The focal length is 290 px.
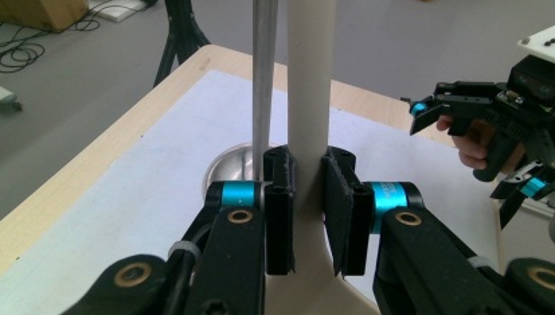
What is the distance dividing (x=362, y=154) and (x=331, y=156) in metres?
0.36

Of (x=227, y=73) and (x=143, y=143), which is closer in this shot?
(x=143, y=143)

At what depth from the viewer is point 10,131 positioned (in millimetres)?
1199

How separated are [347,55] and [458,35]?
91.7 centimetres

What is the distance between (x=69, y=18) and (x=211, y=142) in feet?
6.12

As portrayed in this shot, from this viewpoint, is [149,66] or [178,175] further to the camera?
[149,66]

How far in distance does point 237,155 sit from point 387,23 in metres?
2.09

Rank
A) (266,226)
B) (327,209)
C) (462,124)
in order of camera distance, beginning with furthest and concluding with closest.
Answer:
(462,124) > (327,209) > (266,226)

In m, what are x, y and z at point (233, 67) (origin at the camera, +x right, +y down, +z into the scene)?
(-0.087, -0.176, 0.572)

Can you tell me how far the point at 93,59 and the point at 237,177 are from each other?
157.5 centimetres

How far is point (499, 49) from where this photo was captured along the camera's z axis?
1.93 metres

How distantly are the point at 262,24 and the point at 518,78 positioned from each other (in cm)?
23.5

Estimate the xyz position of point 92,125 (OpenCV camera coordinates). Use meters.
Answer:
(-0.806, -0.138, 1.254)

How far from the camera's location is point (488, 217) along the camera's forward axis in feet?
1.28

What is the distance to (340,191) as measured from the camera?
0.08 meters

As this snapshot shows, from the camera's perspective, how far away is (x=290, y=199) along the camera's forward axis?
76 mm

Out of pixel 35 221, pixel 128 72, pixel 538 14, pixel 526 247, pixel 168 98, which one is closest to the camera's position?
pixel 35 221

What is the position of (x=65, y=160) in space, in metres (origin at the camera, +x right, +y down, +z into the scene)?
(-0.833, 0.013, 1.129)

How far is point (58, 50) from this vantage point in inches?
61.94

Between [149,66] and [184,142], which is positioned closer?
[184,142]

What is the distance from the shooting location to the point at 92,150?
0.42 meters

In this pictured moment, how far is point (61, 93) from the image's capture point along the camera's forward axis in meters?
1.36

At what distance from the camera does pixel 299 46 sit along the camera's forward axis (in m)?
0.09
